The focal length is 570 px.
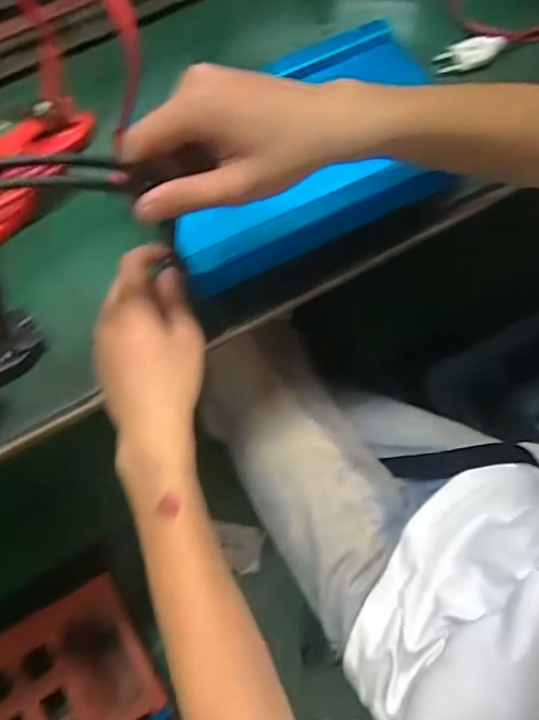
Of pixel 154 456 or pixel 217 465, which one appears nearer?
pixel 154 456

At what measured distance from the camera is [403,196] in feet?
1.619

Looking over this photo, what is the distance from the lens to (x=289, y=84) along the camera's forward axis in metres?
0.355

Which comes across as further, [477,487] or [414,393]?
[414,393]

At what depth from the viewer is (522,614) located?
16.23 inches

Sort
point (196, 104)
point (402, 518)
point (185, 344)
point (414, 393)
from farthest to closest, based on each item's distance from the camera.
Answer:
point (414, 393)
point (402, 518)
point (185, 344)
point (196, 104)

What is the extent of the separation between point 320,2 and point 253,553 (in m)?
0.962

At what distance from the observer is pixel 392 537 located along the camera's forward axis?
0.595m

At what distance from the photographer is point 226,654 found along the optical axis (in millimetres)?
367

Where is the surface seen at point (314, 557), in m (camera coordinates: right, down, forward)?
(0.047, 0.204, 0.587)

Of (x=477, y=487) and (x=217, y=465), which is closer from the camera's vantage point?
(x=477, y=487)

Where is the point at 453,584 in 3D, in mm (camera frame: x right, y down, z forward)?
(178, 217, 550)

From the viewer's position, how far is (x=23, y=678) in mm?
997

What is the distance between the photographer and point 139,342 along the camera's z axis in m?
0.411

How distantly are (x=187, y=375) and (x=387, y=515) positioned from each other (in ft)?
0.971

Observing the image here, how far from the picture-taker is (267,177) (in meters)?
0.348

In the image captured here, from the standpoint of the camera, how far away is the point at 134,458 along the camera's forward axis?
1.298ft

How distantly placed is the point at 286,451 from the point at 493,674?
0.933 feet

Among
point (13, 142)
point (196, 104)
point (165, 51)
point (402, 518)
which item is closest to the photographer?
point (196, 104)

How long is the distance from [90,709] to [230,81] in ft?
3.486

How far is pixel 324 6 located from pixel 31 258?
0.445 metres

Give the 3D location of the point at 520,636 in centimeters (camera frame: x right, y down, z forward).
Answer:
(17.2, 18.8, 38.8)

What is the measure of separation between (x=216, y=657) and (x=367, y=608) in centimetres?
24.9
